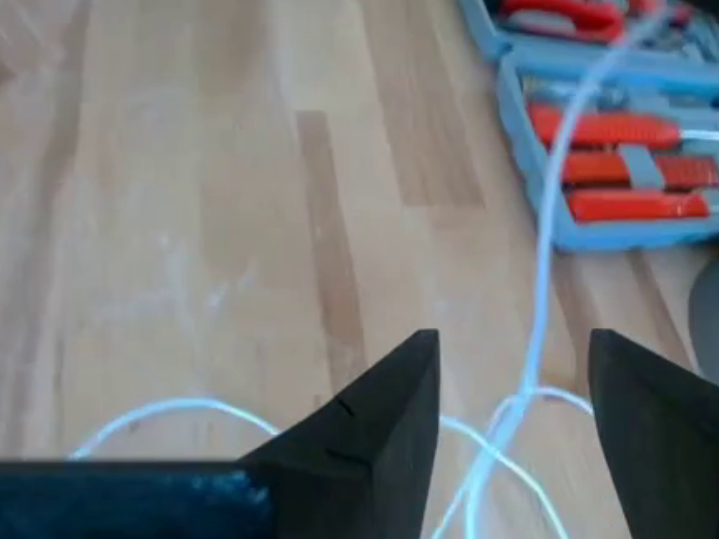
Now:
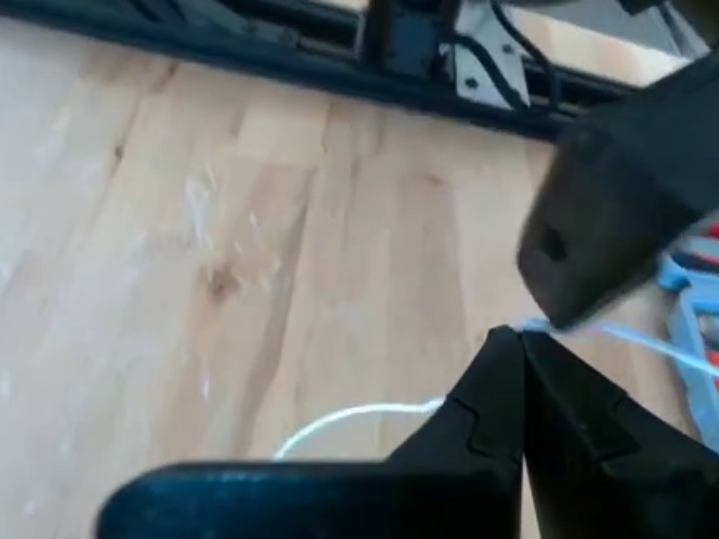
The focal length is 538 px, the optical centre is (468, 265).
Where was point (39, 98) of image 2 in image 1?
out of view
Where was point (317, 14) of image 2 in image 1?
out of view
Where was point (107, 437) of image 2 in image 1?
out of view
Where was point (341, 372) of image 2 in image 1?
[149, 151]
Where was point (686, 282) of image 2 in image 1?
[508, 47]
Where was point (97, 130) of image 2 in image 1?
out of view
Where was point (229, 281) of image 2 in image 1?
[1, 70]
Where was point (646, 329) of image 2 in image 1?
[478, 102]
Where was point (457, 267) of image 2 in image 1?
[273, 52]
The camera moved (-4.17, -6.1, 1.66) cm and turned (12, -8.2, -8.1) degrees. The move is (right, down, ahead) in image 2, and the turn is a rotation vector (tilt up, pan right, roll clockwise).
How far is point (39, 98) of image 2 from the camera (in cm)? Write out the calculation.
In image 1: out of view, so can't triangulate
Estimated depth: about 27.1 cm
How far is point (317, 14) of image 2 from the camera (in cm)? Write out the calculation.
In image 1: out of view, so can't triangulate
Estimated depth: about 35.9 cm
